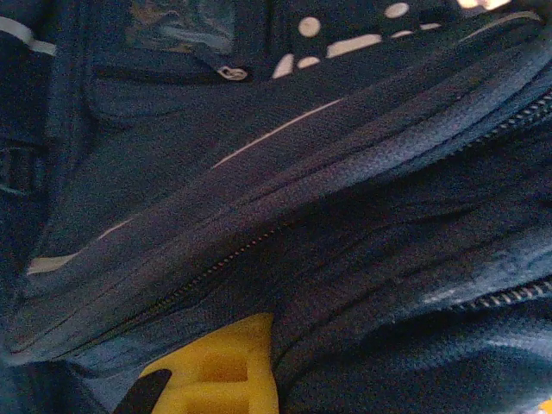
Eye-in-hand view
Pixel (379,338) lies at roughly 64 mm from the camera.
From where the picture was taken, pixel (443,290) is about 61 mm away.
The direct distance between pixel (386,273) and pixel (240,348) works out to 34 mm.
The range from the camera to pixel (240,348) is 72 mm.
